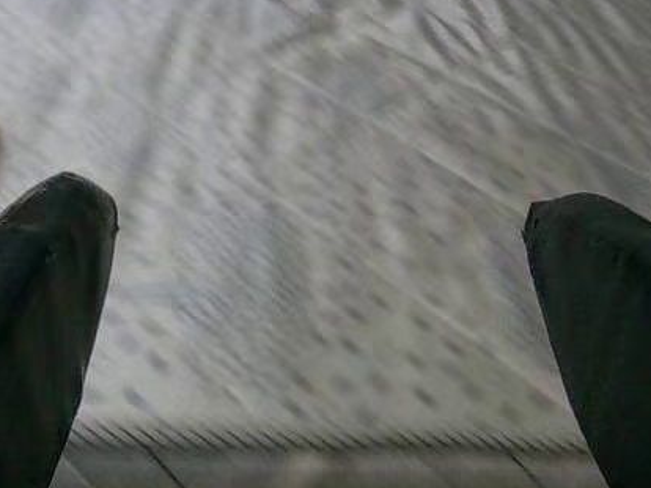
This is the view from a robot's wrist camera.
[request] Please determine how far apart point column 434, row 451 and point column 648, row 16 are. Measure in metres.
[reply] 0.538 m
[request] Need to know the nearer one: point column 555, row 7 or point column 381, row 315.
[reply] point column 381, row 315
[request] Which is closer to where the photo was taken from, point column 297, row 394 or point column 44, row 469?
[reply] point column 44, row 469
